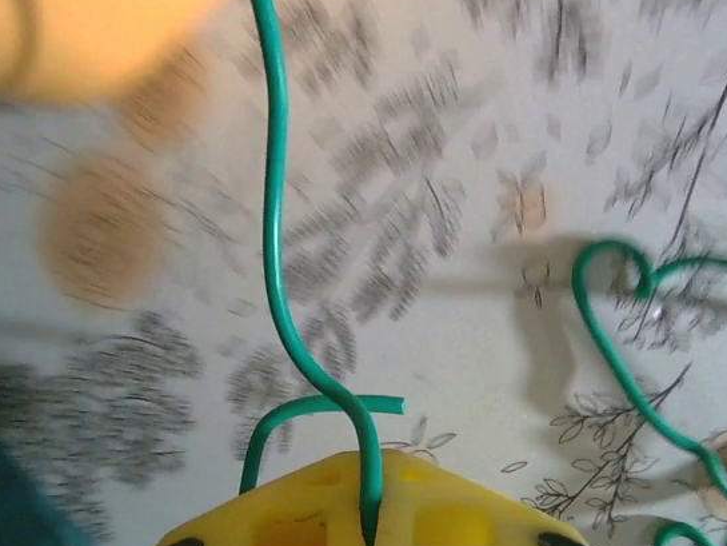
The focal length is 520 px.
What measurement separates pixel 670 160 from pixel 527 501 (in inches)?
3.10

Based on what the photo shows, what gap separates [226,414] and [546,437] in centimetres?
7.8

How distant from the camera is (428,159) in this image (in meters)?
0.119

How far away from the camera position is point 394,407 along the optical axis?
4.60 inches

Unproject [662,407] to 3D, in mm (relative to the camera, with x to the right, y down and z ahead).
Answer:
(62, 28, 107)

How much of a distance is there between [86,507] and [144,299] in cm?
6.3

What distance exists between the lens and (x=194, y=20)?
122 millimetres

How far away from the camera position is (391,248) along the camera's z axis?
12.1 cm

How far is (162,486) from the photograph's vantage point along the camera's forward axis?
0.449 feet

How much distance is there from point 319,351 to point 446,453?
3.8 centimetres

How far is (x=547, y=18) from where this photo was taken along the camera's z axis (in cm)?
11.2

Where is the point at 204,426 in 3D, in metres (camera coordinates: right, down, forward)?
(-0.041, 0.040, 0.134)

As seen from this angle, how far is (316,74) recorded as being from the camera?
0.125 m

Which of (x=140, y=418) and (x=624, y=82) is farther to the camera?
(x=140, y=418)

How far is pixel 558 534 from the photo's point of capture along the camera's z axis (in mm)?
62

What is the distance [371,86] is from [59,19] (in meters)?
0.063

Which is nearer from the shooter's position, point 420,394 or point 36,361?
point 420,394

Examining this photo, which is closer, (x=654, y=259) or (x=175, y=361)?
(x=654, y=259)

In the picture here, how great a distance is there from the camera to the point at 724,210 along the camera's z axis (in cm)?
10.4

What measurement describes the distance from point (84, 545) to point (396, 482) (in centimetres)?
10.8

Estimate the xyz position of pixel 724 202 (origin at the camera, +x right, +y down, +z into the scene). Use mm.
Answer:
(73, -14, 104)
